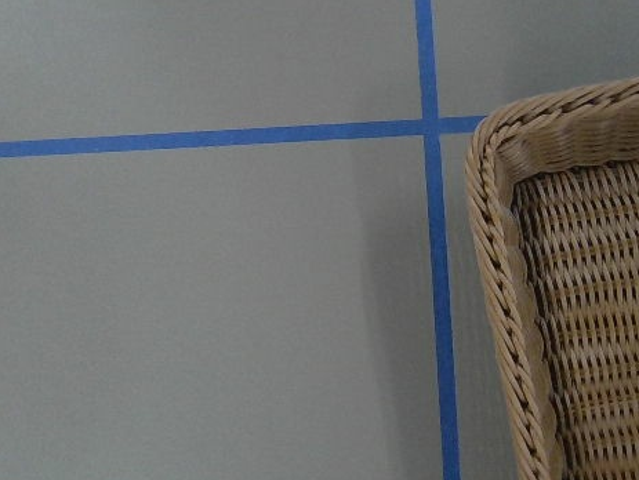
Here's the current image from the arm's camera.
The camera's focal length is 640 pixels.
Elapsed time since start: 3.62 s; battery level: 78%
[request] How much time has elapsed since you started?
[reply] 3.62 s have elapsed since I started.
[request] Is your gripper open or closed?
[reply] Can't tell from this view
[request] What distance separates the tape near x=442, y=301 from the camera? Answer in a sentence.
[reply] The tape near x=442, y=301 has a depth from the camera of 0.390 m.
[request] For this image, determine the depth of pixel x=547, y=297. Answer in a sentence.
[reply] Pixel x=547, y=297 has a depth from the camera of 0.377 m.
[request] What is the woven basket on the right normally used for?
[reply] It is normally used for holding or storing things.
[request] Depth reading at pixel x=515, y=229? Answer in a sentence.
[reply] The distance from the camera to pixel x=515, y=229 comes out to 0.374 m.
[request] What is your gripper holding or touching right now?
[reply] I can't tell, because no part of my gripper is visible in this view.
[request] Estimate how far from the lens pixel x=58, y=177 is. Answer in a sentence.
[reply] Pixel x=58, y=177 lies at roughly 0.400 m from the camera.
